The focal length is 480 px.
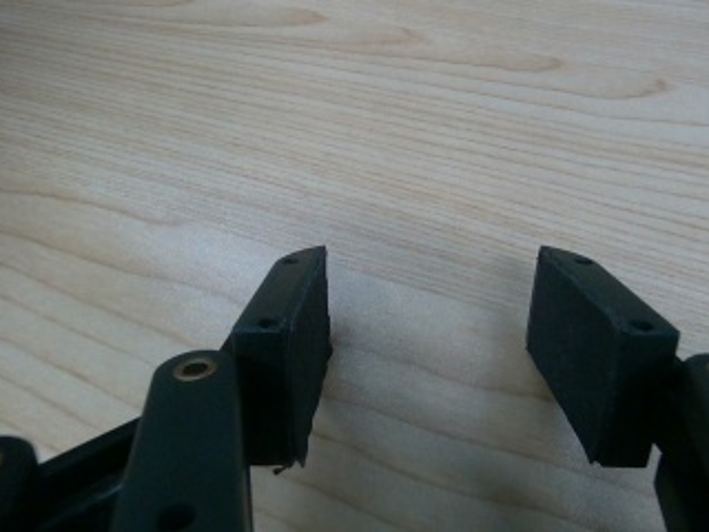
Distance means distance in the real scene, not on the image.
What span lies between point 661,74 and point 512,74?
1.89 inches

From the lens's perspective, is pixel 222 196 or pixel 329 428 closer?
pixel 329 428

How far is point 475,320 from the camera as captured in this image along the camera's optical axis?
0.111 metres

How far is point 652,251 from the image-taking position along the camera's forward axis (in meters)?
0.117

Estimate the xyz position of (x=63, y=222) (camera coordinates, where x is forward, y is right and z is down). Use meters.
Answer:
(0.133, -0.078, -0.012)

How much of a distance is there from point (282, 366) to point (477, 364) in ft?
0.173

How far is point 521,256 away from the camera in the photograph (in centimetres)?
11.9

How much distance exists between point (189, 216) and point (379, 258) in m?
0.053

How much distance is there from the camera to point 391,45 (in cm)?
16.2

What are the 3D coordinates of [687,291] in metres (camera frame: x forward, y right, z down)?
(0.111, 0.080, 0.006)

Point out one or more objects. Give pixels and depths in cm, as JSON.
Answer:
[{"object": "wooden table", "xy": [532, 109], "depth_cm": 14.4}]

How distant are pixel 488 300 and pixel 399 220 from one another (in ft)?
0.102

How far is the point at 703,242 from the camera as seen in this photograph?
11.7 cm

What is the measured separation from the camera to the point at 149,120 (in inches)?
5.94

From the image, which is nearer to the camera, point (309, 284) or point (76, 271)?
point (309, 284)

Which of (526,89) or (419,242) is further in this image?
(526,89)

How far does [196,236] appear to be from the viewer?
0.420 ft

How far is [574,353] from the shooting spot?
0.075 meters
